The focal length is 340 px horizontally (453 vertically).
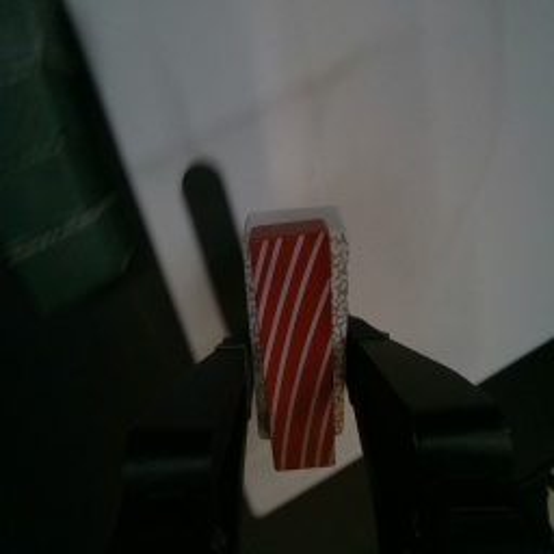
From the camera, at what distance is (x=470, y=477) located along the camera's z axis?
2.76 inches

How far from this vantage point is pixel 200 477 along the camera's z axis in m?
0.070

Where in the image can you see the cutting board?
[412,154]

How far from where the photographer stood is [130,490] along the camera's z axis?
7.0cm
